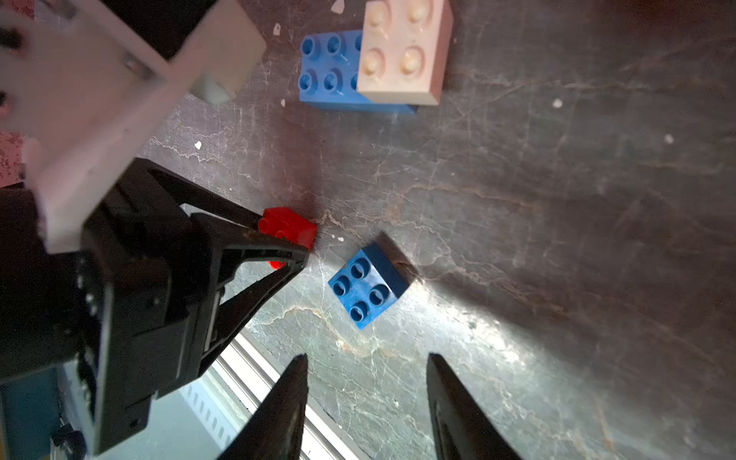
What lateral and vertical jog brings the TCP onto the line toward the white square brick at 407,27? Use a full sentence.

For a straight-on approach to the white square brick at 407,27, shift the end effector 15 millimetres to the right and 106 millimetres up.

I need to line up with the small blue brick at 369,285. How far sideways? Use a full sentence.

The side-to-side move that centers the gripper on the small blue brick at 369,285 is 2 millimetres to the right.

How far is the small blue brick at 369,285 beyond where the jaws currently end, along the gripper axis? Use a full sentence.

In the pointing direction, the distance still to close between the jaws and the small blue brick at 369,285 is 49 millimetres.

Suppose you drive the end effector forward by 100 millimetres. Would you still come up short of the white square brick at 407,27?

no

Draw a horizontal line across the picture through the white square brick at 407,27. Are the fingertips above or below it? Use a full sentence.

In the picture, the fingertips are below the white square brick at 407,27.

